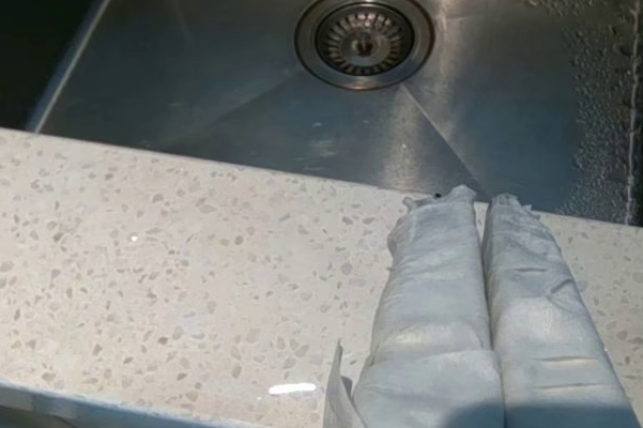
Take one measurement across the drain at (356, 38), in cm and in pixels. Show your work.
Physical size ≈ 11.1 cm
Edges: (295, 38), (431, 38)
Size in pixels = 431 − 295 = 136 px
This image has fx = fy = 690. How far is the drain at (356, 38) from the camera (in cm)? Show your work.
Distance from the camera = focal length × physical size / size in pixels = 690 × 11.1 / 136 = 56.3 cm
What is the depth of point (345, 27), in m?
0.561
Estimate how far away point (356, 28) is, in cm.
56.0
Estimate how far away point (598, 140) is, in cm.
50.2
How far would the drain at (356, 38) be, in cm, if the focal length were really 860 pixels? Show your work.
Distance from the camera = focal length × physical size / size in pixels = 860 × 11.1 / 136 = 70.2 cm
